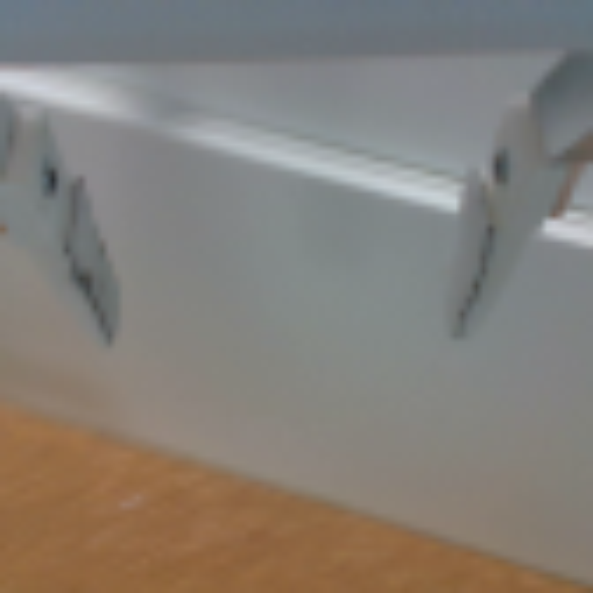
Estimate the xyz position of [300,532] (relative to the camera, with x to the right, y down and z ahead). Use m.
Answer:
(-0.002, 0.151, 0.478)

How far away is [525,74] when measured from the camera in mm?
290

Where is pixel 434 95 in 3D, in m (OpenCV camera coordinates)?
(0.052, -0.082, 0.300)

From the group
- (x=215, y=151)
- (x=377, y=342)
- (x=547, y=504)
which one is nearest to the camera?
(x=215, y=151)

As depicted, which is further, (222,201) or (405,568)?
(405,568)

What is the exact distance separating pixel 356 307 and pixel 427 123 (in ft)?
0.307

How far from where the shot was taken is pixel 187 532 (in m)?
0.471

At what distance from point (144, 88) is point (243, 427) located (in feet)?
0.737

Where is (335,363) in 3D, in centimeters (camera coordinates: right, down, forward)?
(1.7, 3.5, 39.1)

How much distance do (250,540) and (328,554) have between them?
5.0 cm

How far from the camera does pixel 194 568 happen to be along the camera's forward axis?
1.501ft

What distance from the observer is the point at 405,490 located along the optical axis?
1.527ft

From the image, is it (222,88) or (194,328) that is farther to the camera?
(194,328)

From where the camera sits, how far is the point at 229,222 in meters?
0.336

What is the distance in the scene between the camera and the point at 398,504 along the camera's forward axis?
0.480m

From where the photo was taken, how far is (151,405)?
46.8 cm

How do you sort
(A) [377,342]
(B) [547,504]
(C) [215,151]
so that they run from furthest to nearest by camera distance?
(B) [547,504]
(A) [377,342]
(C) [215,151]

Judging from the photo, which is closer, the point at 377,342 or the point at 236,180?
the point at 236,180

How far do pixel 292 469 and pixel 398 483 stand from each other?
0.225 feet

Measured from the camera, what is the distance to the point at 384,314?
35.3cm

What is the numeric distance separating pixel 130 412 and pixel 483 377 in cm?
23.2

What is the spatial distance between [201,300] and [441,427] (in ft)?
0.487

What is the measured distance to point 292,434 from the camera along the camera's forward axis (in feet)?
1.478
